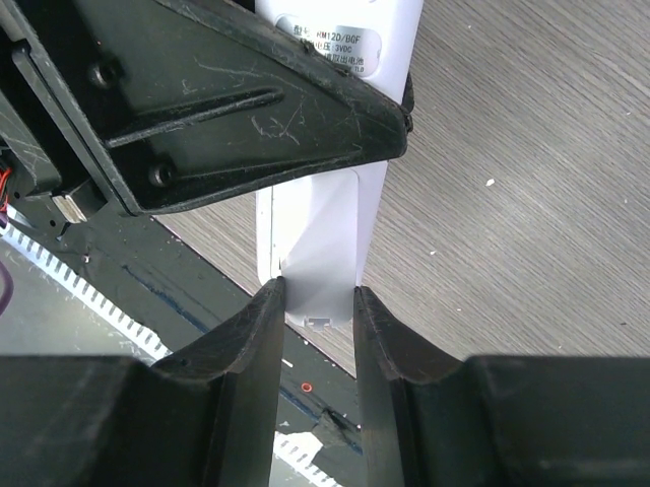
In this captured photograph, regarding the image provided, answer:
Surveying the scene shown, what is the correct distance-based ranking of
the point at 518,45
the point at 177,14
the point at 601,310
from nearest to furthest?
the point at 177,14, the point at 518,45, the point at 601,310

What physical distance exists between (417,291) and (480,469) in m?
0.271

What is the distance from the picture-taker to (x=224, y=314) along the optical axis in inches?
13.71

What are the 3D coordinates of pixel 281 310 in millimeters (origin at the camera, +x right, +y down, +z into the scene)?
(-14, 22, 127)

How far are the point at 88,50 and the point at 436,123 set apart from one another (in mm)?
208

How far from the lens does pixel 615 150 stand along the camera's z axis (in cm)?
23.8

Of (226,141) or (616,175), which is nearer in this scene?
(226,141)

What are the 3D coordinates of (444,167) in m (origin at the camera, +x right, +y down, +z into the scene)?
(0.079, -0.050, 0.265)

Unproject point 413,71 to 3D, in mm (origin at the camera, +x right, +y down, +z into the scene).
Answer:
(55, -109, 250)

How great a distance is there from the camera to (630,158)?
0.780 feet

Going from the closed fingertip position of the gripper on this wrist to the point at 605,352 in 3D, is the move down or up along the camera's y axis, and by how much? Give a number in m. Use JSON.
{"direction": "down", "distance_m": 0.060}

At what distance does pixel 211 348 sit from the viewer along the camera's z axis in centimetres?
8.4

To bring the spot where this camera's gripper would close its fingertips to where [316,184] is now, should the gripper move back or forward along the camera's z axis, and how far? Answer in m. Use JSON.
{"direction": "back", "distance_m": 0.021}

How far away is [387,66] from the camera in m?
0.105

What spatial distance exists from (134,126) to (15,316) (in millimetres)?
424

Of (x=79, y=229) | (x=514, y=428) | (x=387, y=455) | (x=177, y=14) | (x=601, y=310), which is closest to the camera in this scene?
(x=514, y=428)

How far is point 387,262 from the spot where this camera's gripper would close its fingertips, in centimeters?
15.6

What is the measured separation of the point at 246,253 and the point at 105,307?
166 millimetres

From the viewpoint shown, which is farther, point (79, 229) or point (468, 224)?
point (79, 229)

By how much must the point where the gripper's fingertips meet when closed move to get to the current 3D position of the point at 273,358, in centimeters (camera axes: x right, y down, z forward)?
(-1.1, 1.3, -4.3)

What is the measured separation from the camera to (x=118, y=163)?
0.348ft

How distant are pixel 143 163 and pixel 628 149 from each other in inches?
10.48

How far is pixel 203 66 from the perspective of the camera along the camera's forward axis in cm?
10.1

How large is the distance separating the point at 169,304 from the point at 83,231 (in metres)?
0.100

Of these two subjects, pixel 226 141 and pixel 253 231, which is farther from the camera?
pixel 253 231

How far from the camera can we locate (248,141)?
11.2 centimetres

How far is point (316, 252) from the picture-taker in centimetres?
13.7
